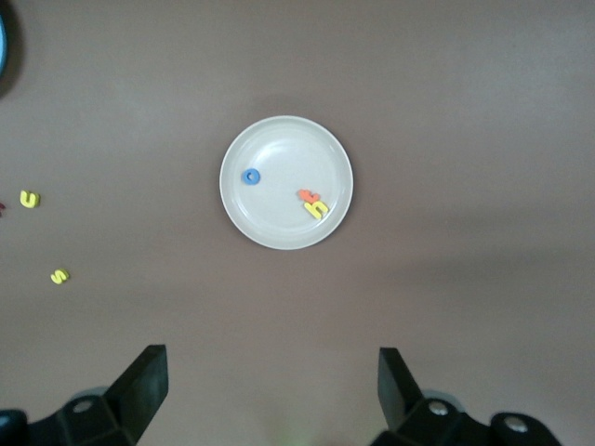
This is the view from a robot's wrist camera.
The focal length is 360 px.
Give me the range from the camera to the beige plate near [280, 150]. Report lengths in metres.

About 0.543 metres

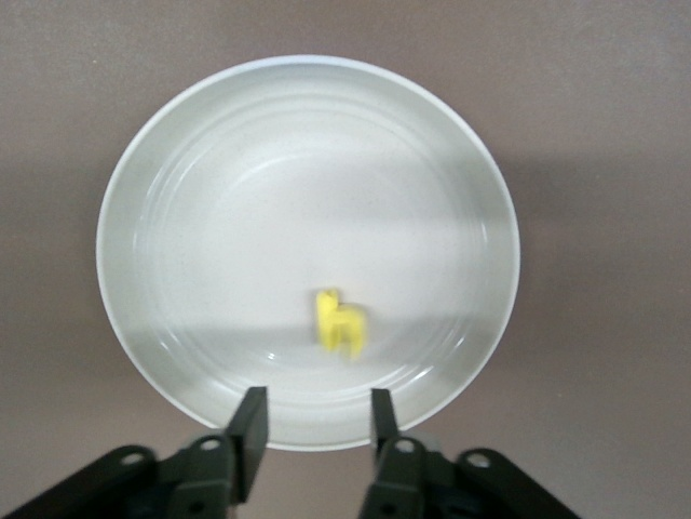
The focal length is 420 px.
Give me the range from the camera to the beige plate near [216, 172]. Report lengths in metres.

About 0.195 metres

